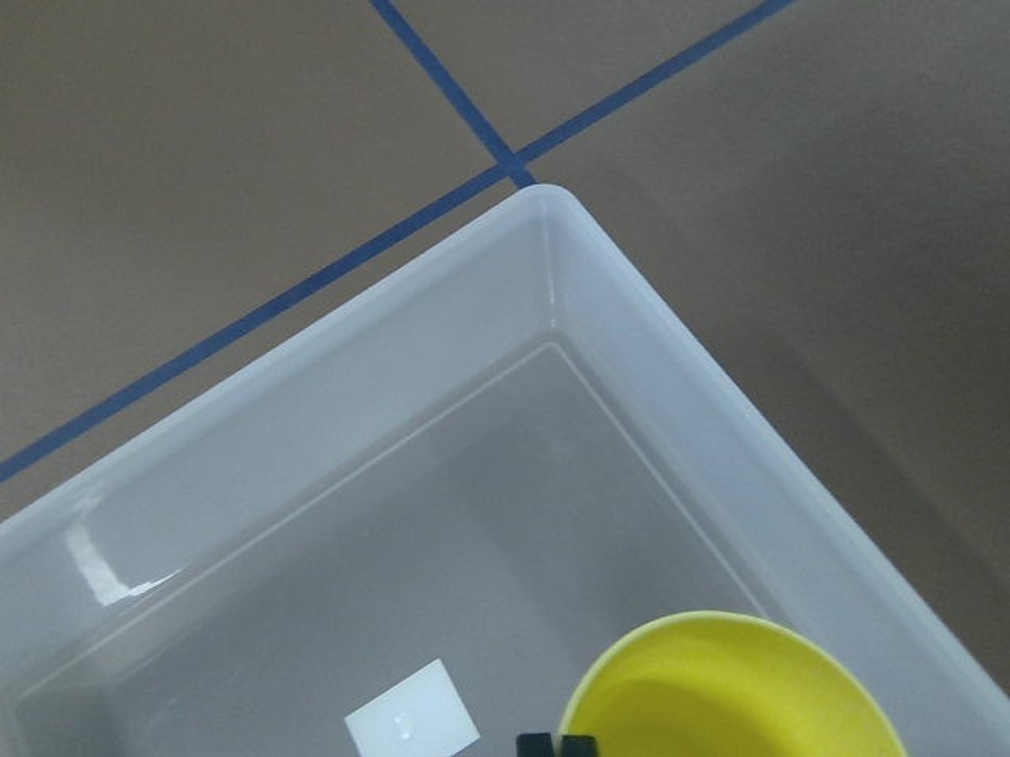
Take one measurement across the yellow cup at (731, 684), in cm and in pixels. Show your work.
Physical size ≈ 7.4 cm
Endpoints: (579, 684), (860, 684)
Size in the image = 860 - 579 = 281 px
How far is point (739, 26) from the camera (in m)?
0.41
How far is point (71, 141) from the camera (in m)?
0.43
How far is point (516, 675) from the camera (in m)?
0.30
